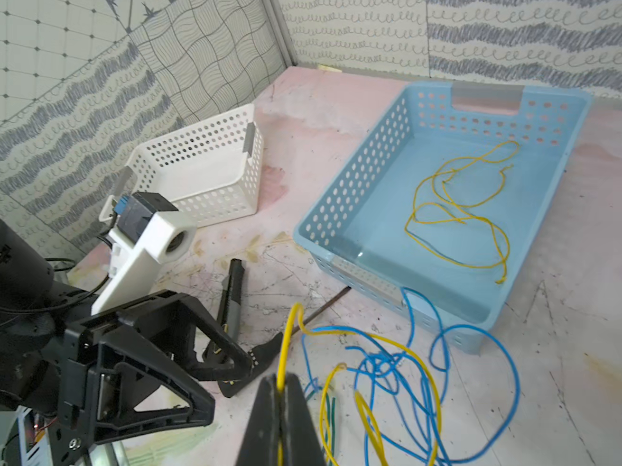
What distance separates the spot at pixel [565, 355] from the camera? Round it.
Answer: 32 cm
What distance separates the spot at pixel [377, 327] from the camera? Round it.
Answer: 38 cm
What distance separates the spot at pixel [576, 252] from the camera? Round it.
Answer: 36 cm
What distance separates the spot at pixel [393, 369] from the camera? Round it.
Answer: 35 cm
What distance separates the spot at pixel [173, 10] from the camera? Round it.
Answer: 61 cm
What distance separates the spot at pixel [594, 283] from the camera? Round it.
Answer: 34 cm
